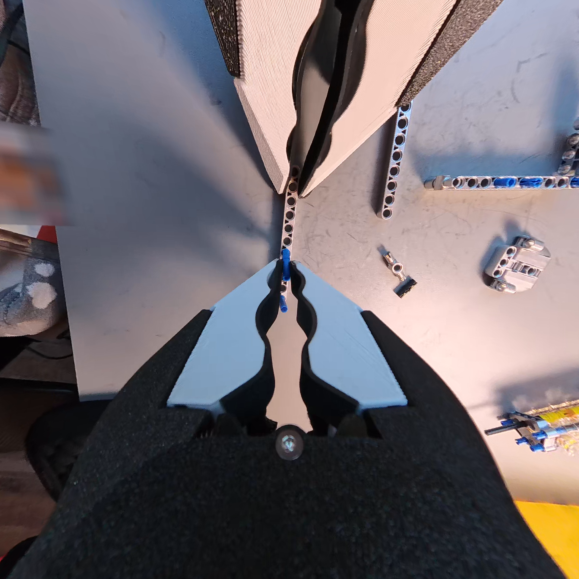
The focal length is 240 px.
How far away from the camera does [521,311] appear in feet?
0.642

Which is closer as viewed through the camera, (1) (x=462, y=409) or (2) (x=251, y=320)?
(1) (x=462, y=409)

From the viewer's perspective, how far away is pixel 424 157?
15.0cm

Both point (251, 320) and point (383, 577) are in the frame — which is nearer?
point (383, 577)

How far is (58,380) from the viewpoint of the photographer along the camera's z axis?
11.57 inches

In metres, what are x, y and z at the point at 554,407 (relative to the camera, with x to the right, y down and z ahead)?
(0.255, 0.114, 0.234)

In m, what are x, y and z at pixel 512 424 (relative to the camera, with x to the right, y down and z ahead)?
(0.203, 0.123, 0.221)

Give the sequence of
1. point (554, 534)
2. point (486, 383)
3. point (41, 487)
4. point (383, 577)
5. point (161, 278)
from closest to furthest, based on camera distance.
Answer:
1. point (383, 577)
2. point (161, 278)
3. point (486, 383)
4. point (554, 534)
5. point (41, 487)

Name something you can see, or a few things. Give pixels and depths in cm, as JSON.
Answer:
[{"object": "small blue pin", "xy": [285, 266], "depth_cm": 14.0}, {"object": "black axle", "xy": [503, 429], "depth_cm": 21.9}]

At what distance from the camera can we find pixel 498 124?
0.146m

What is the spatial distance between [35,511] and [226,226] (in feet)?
6.758

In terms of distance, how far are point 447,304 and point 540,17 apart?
167mm

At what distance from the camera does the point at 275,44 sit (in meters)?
0.078

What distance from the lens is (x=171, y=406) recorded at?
0.063 meters

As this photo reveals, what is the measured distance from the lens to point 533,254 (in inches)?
6.68

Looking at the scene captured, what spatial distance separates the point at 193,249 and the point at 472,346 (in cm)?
23.4

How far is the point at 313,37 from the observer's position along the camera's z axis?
0.125 meters

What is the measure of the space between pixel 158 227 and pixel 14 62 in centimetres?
9.9
